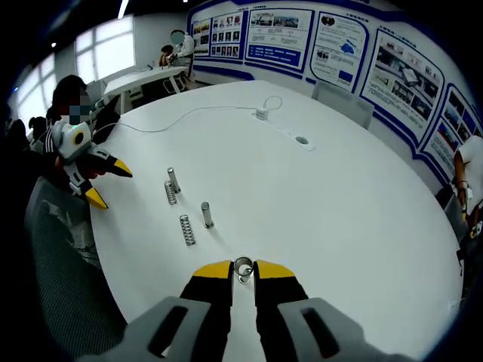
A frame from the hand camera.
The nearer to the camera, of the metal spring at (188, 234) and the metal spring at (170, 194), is the metal spring at (188, 234).
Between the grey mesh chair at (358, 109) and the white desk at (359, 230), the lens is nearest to the white desk.
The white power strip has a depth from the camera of 46.5 cm.
